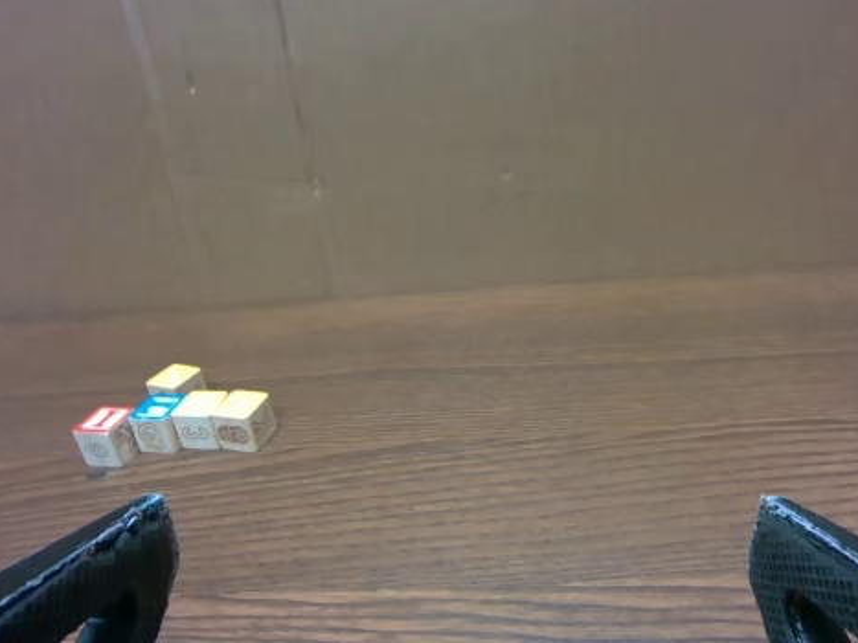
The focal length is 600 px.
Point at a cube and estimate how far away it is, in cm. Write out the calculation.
Position in the image: (103, 434)
Endpoints: (98, 408), (112, 467)
Size in pixels = sqrt((112 - 98)^2 + (467 - 408)^2) = 61 px
Physical size: about 4.3 cm
Distance from the camera = focal length * physical size / size in pixels = 600 * 4.3 / 61 = 42.3 cm
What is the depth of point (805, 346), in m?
0.475
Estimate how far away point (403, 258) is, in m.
0.627
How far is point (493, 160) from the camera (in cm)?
58.1
